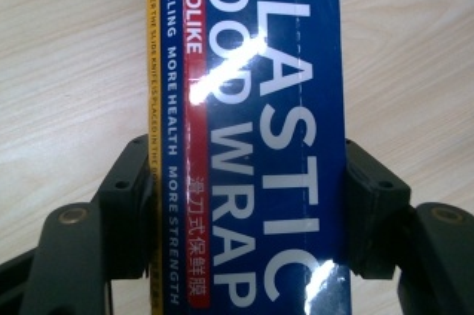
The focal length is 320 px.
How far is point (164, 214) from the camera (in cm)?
8.1
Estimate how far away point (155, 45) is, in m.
0.085
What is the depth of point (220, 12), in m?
0.084
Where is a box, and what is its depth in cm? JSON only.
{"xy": [244, 58], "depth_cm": 8.4}
